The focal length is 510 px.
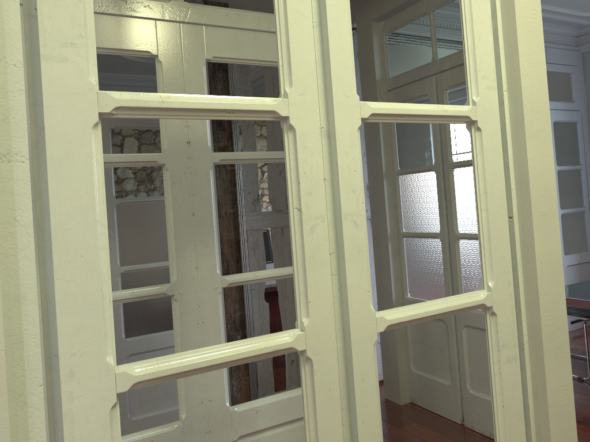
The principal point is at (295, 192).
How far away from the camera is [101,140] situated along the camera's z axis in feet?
2.65

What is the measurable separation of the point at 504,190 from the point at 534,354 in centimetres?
40

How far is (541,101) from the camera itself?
1257 mm

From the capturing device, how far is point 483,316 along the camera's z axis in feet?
9.65

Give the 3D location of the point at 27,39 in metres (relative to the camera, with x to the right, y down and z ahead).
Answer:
(-0.41, -0.23, 0.77)

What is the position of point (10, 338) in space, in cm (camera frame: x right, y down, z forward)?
(-40, 21, 72)

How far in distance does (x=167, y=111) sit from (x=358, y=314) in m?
0.53

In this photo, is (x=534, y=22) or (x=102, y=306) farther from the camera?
(x=534, y=22)

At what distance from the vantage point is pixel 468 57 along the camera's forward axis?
1216mm

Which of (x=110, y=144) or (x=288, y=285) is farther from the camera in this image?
(x=288, y=285)

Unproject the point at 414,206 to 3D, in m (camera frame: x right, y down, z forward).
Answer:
(0.80, 0.09, 3.42)

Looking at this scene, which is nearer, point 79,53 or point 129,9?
point 79,53

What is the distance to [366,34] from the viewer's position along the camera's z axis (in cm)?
362

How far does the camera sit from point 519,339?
4.09 feet

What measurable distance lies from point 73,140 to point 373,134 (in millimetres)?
2993

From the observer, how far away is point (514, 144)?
1249 millimetres

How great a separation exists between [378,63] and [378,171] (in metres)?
0.76

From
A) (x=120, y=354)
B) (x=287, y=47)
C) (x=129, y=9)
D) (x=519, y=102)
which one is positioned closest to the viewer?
(x=287, y=47)

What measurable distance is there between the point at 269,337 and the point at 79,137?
1.55 feet

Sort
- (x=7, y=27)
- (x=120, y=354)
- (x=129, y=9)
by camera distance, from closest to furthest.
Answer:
1. (x=7, y=27)
2. (x=129, y=9)
3. (x=120, y=354)

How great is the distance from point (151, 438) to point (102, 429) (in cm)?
97

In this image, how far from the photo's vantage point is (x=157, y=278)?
10.4 ft

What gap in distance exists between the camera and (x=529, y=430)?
1.24 metres
